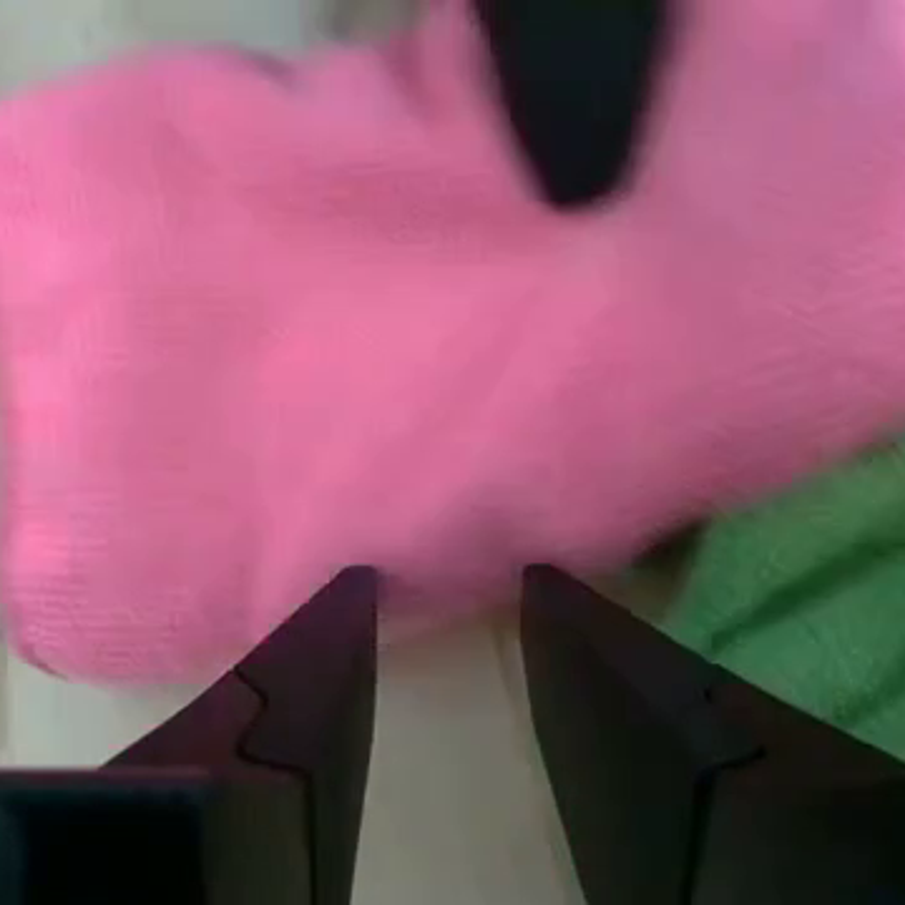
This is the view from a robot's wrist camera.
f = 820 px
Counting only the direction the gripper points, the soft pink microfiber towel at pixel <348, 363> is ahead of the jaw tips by 0.035 m.
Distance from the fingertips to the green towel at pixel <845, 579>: 0.054 m.
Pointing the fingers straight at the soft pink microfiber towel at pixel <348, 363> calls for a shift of 0.016 m left and 0.023 m up.
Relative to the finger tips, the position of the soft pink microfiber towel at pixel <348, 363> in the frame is higher.
